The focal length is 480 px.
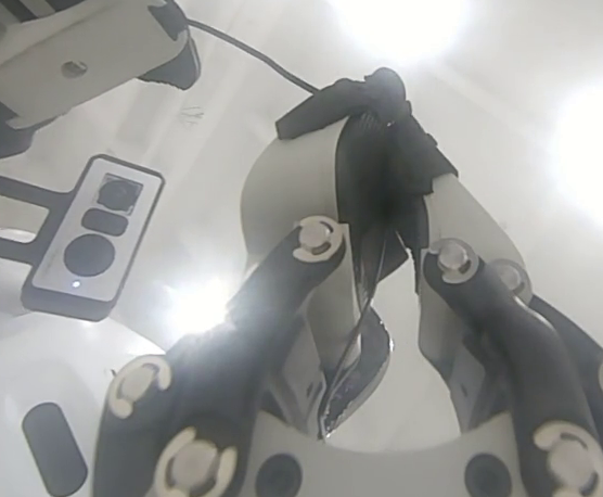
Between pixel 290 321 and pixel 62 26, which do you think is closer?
pixel 290 321

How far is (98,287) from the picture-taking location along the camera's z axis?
0.749ft

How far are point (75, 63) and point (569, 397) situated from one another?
5.36 inches

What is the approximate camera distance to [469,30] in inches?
151.81

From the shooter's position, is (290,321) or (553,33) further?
(553,33)

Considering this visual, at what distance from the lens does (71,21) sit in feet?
0.405

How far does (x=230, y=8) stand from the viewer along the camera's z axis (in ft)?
15.752

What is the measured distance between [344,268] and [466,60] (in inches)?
175.61

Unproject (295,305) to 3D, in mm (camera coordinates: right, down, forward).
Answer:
(0, 8, 88)

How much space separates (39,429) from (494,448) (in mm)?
421

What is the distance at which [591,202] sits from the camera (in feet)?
12.525

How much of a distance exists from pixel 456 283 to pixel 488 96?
4402mm

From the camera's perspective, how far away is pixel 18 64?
0.129 m

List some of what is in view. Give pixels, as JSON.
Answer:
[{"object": "zip tie", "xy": [256, 51]}]

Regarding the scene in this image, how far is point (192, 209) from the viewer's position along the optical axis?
5.076 m

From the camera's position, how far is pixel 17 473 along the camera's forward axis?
0.405 m

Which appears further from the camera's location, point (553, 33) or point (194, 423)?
point (553, 33)

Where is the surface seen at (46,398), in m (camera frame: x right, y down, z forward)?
(-0.180, 0.100, 0.440)
